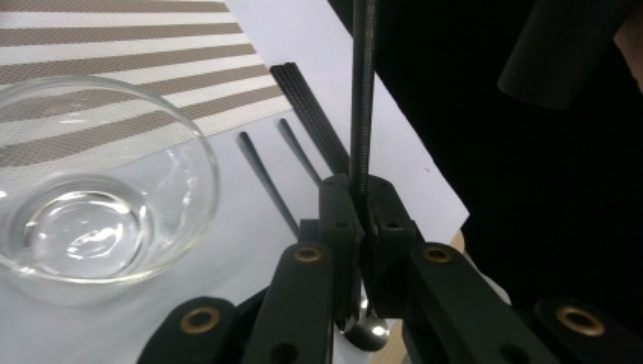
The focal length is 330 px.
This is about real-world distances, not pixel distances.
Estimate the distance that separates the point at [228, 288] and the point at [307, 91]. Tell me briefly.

Roughly 19.5 centimetres in a straight line.

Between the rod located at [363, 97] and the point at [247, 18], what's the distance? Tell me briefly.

Approximately 27.0 centimetres.

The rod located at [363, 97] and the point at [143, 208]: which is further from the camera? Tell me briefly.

The point at [143, 208], I'd say.

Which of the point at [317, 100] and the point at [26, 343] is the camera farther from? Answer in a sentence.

The point at [317, 100] lies farther out.

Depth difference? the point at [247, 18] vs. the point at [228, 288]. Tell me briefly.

Roughly 11.2 centimetres.

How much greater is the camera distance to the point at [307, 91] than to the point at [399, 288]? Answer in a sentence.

It's 23.3 centimetres deeper.

